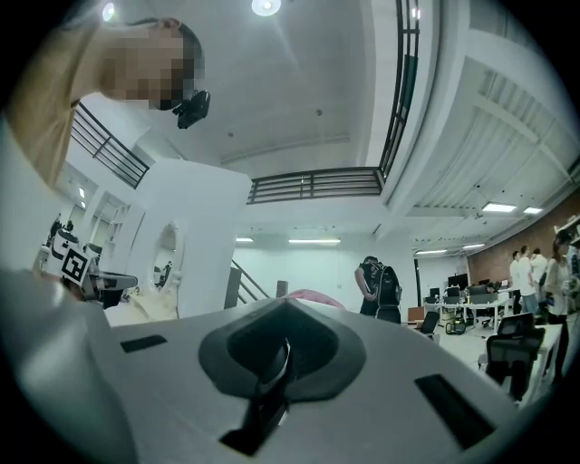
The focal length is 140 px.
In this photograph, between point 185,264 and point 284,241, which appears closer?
point 185,264

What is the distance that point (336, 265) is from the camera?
3308 millimetres

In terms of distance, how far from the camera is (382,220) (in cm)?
241.4

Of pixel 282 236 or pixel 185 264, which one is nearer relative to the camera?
pixel 185 264

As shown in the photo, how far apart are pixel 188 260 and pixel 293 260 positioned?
292.0 cm

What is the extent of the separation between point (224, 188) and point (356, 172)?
2923 millimetres

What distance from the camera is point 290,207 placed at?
2.913 m

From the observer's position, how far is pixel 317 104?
338.2 centimetres

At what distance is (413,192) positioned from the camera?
1489 mm

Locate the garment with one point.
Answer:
(313, 294)

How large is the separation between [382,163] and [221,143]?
19.461 feet

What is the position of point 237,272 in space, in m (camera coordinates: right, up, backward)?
(-0.390, -0.317, -0.985)

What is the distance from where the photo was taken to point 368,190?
2621 millimetres

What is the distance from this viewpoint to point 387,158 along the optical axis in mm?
2311

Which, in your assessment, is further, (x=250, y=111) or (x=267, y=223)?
(x=250, y=111)

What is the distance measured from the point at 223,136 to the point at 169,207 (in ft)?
16.393

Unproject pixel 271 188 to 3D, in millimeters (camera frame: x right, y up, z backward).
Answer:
(-446, 1075, -3352)

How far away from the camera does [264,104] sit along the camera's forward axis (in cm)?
352.6
